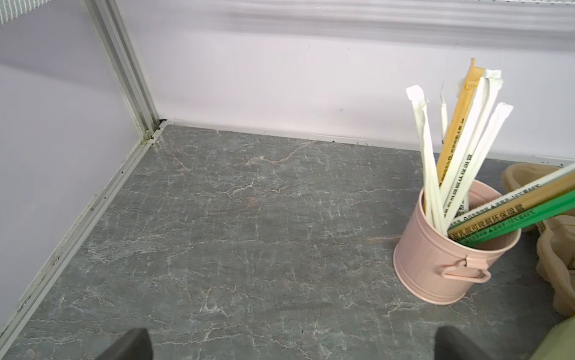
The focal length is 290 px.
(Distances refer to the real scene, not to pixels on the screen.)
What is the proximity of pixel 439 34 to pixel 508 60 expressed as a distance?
11.4cm

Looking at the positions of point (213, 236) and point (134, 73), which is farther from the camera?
point (134, 73)

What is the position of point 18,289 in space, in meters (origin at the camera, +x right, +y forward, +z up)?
(-0.376, 0.401, -0.143)

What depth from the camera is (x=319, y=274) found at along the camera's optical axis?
37.7 centimetres

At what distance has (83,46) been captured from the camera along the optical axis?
0.460 metres

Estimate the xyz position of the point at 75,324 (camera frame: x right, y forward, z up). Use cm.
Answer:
(-25.2, 34.1, -16.1)

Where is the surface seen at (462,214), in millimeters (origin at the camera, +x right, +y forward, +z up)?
(201, 332, -37)

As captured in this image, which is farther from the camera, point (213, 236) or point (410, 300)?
point (213, 236)

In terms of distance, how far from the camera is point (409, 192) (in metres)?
0.465

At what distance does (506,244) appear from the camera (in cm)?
28.7

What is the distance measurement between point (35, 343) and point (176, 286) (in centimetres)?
16.0

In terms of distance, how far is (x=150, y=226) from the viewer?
0.429 m

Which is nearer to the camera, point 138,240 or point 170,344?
point 170,344

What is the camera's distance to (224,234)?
0.419 m

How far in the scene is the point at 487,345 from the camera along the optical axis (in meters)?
0.319

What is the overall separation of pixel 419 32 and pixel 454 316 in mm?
371

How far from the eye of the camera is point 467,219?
321mm

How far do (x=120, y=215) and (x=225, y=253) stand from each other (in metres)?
0.185

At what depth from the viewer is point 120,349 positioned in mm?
80

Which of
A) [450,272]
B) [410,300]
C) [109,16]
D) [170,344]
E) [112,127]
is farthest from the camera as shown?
[112,127]

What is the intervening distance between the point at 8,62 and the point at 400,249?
0.539 metres

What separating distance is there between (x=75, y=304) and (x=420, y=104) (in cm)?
45.6

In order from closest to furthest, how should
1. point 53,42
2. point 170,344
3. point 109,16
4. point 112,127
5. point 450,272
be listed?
point 450,272 < point 170,344 < point 53,42 < point 109,16 < point 112,127
